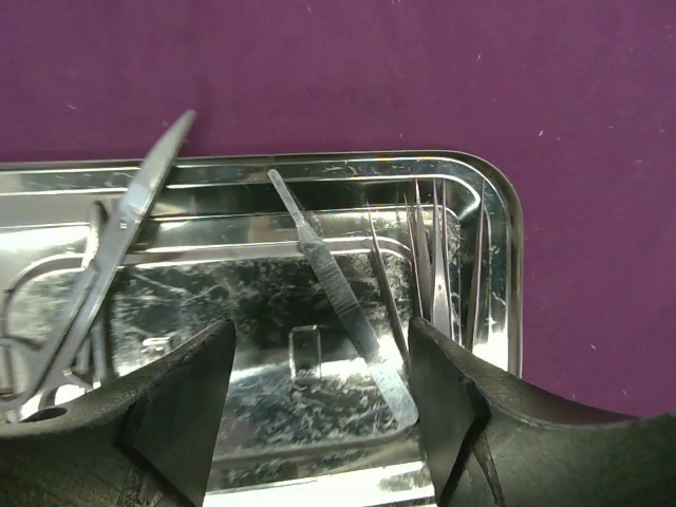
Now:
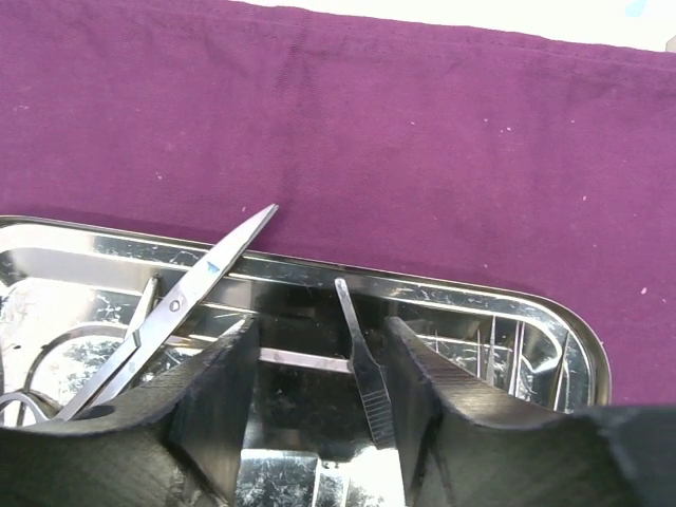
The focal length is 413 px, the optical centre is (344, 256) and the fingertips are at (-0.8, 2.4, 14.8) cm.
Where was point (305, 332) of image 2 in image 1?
[252, 226]
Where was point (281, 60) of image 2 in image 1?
out of view
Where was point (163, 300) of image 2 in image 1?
[109, 224]
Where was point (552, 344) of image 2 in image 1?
[471, 193]
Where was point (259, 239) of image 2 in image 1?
[186, 148]
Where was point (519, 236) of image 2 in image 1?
[425, 101]
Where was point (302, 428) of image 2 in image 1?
[268, 309]
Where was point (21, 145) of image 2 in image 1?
out of view
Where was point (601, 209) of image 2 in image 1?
[495, 65]
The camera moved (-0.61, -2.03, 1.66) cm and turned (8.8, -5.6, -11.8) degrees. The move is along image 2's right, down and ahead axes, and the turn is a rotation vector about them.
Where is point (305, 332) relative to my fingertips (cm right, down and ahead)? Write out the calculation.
In image 1: (252, 226)
Lens distortion: small
With the camera's turn undone = (252, 226) rotated by (-8.8, 5.6, 11.8) degrees = (295, 275)
Disparity in y = 275 − 332 = -57 px
Pixels from centre = 275 − 256 = 19 px
Depth = (focal length × move down − pixels from centre × move ahead) ÷ disparity = (413 × (-2.03) − 19 × 1.66) ÷ (-57) = (-838.39 − 31.54) ÷ (-57) = -869.93 ÷ (-57) = 15.3 cm
Right of the camera = (x − centre x) × depth ÷ focal length = (305 − 344) × 15.3 ÷ 413 = -1.4 cm
Down from the camera = (y − centre y) × depth ÷ focal length = (332 − 256) × 15.3 ÷ 413 = 2.8 cm
From the fingertips = (right, down, depth) − fingertips = (-1.4, 2.8, 15.3) − (-0.8, 2.4, 14.8) = (-0.6, 0.4, 0.5) cm
Between the fingers? yes
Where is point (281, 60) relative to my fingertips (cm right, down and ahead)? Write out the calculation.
In image 1: out of view, so can't triangulate
Depth by eye ≈ 15.5 cm
Right of the camera = (x − centre x) × depth ÷ focal length = (281 − 344) × 15.5 ÷ 413 = -2.4 cm
Down from the camera = (y − centre y) × depth ÷ focal length = (60 − 256) × 15.5 ÷ 413 = -7.4 cm
From the fingertips = (right, down, depth) − fingertips = (-2.4, -7.4, 15.5) − (-0.8, 2.4, 14.8) = (-1.6, -9.8, 0.7) cm
Between the fingers? no
